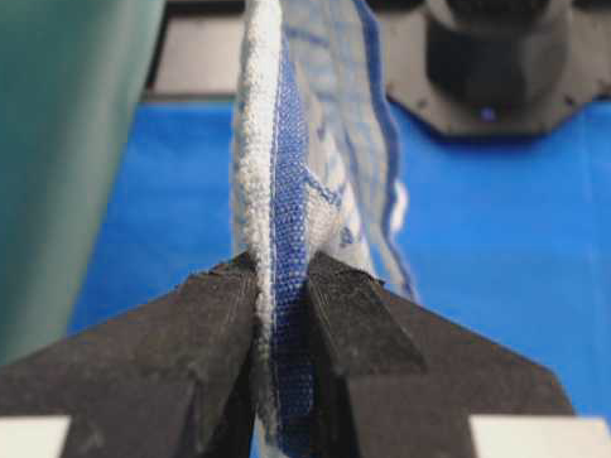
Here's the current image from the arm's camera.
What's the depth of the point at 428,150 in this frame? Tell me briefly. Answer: About 0.514 m.
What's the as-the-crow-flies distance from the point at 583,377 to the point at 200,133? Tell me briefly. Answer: Approximately 0.302 m.
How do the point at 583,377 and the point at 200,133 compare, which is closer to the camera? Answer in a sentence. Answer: The point at 583,377 sits closer.
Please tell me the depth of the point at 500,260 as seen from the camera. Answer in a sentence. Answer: It's roughly 0.469 m from the lens.
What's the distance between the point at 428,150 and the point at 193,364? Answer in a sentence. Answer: I'd say 0.433 m.
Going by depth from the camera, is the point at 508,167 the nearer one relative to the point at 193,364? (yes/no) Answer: no
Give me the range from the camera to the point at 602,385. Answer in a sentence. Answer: The camera is 0.423 m from the point at 602,385.
